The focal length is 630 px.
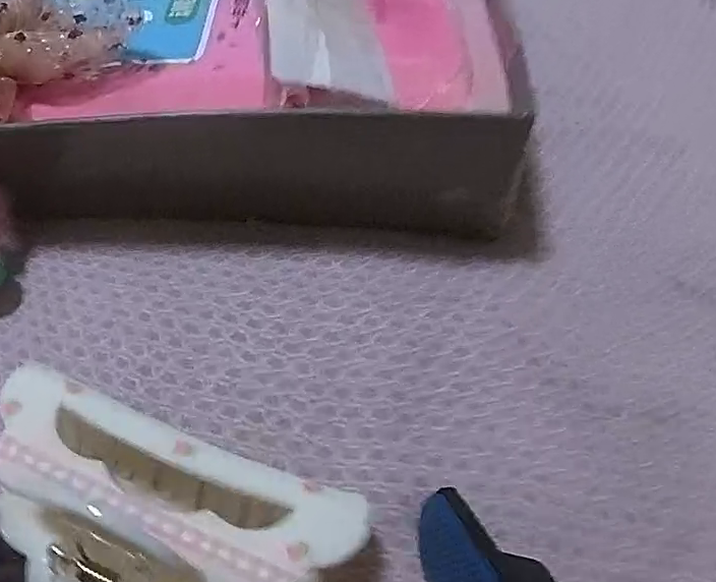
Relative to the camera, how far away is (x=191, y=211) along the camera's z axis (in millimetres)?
162

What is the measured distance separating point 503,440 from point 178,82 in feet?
0.505

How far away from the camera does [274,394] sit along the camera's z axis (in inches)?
5.37

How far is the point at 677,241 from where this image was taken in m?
0.166

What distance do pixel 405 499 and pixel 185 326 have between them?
0.065 m

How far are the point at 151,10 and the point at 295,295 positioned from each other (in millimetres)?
152

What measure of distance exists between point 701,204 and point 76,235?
188 mm

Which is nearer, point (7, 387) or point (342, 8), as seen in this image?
point (7, 387)

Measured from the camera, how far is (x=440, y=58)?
0.211 meters

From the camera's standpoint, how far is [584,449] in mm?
131

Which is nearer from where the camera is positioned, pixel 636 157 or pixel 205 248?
pixel 205 248

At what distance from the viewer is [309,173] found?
0.149m

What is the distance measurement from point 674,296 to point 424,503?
91mm

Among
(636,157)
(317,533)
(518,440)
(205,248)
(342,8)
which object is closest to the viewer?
(317,533)

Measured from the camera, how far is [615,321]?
15.0 cm

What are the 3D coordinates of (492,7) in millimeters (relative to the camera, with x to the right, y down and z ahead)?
(47, -89, 183)

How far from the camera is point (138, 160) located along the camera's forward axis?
0.475 ft

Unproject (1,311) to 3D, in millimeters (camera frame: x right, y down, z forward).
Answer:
(-93, 5, 145)

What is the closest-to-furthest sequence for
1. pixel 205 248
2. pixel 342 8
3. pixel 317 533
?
pixel 317 533 → pixel 205 248 → pixel 342 8

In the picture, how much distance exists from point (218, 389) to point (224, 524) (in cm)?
4.1

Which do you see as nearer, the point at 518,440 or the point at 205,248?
the point at 518,440

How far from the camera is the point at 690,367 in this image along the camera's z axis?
0.143 metres

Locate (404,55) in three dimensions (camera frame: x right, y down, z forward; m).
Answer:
(0.019, -0.082, 0.210)
